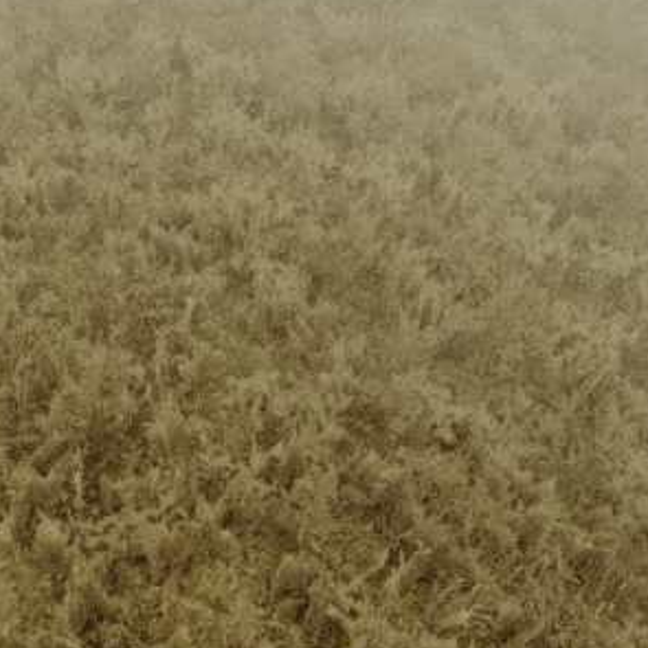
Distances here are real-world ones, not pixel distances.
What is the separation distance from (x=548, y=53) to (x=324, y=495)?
6.54m

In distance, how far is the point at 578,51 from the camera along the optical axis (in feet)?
27.6

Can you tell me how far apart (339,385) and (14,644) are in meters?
2.11

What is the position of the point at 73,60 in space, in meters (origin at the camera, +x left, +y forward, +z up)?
(2.15, 5.58, 2.26)

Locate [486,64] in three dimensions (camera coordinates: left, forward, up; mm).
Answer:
(-1805, 7567, 2889)

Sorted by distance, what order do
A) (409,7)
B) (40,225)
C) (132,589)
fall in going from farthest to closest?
(409,7), (40,225), (132,589)

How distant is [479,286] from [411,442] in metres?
1.31

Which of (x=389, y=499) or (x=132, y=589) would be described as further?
(x=389, y=499)

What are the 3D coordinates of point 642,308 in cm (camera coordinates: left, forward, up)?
(-225, 531, 16)

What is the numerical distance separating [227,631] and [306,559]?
0.51 metres

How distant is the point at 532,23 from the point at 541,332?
19.0 feet

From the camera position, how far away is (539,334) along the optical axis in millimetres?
4547

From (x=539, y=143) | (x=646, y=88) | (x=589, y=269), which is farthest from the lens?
(x=646, y=88)

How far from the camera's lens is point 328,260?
16.8 ft

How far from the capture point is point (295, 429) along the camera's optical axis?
3.95m

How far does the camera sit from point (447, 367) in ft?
16.6

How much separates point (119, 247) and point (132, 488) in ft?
5.80

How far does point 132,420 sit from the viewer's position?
13.7 feet

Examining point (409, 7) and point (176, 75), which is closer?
point (176, 75)

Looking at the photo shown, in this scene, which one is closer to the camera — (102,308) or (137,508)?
(137,508)

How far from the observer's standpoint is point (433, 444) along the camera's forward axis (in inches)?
173

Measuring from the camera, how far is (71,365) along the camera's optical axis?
3.89 m

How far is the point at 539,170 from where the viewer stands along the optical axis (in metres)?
6.61
